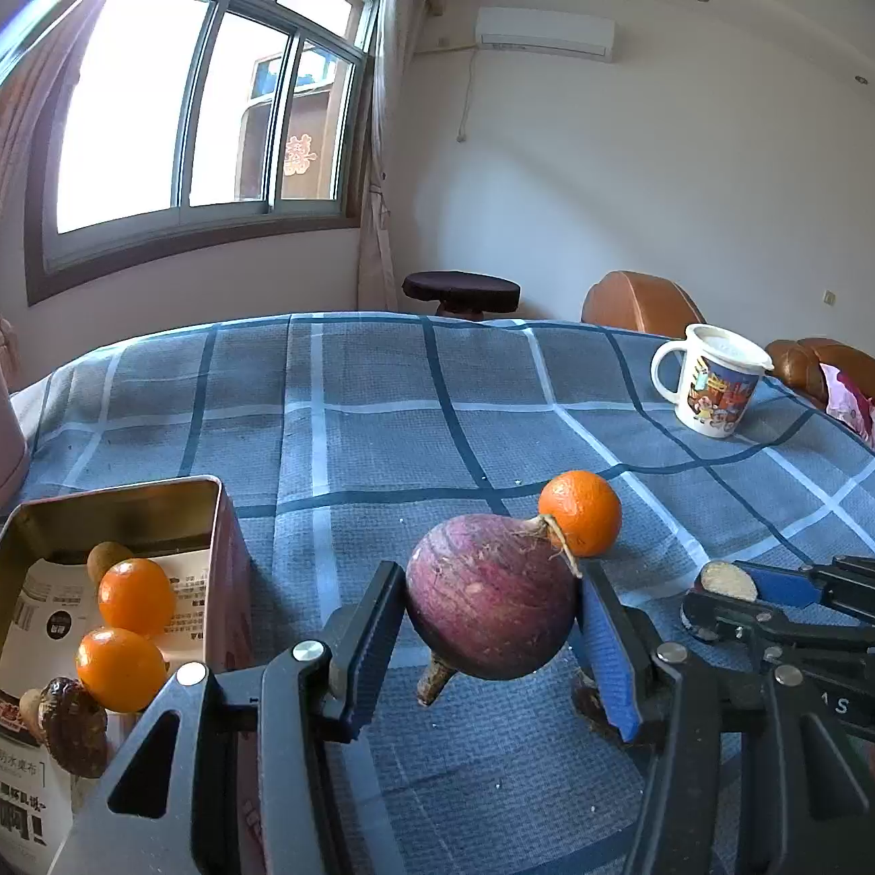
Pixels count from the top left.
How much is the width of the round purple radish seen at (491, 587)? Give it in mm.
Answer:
45 mm.
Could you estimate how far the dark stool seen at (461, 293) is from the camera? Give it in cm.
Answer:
192 cm.
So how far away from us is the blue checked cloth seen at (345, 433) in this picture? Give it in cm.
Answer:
28 cm.
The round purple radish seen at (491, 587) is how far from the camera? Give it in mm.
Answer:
96 mm.
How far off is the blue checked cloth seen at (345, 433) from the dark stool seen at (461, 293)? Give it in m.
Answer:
1.83 m.
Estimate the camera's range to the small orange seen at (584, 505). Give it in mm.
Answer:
205 mm.
